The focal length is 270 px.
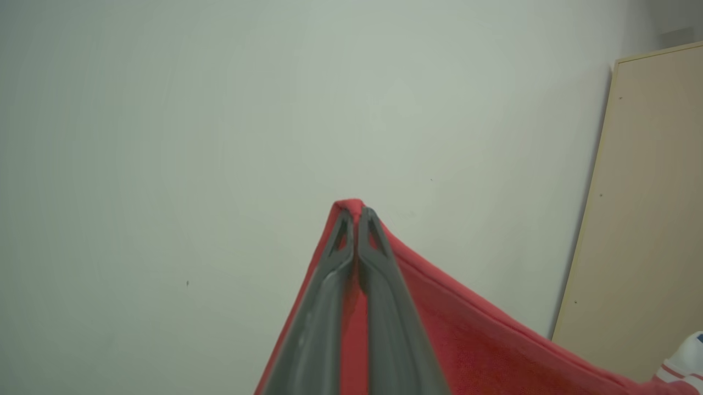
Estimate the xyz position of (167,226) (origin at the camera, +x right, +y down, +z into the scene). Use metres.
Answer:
(-0.314, 0.029, 0.446)

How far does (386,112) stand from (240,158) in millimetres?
320

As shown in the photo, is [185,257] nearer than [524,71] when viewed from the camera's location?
Yes

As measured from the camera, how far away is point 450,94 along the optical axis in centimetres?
66.0

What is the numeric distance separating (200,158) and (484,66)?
28.71 inches

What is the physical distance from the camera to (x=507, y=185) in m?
0.795

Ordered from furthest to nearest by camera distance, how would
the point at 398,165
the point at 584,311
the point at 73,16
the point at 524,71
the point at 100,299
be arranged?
the point at 584,311, the point at 524,71, the point at 398,165, the point at 100,299, the point at 73,16

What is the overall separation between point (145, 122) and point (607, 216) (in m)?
1.380

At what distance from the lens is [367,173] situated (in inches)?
22.93

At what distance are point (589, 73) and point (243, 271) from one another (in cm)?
134.5

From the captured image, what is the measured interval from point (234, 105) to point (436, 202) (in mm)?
503

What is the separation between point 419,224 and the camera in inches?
26.10

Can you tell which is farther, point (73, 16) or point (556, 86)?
point (556, 86)

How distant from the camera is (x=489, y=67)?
0.711 m

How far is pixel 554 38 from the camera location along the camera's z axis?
825 millimetres

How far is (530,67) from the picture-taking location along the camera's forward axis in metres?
0.791

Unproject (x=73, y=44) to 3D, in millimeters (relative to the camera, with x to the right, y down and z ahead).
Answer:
(-391, -233, 345)

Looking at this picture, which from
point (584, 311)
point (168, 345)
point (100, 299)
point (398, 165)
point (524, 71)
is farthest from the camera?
point (584, 311)

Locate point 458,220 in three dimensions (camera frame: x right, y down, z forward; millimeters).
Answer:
(289, 29, 718)

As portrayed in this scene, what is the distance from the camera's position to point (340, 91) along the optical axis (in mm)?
535

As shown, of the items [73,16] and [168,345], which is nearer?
[73,16]

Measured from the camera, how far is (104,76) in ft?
1.217

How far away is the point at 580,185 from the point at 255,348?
126.0 cm
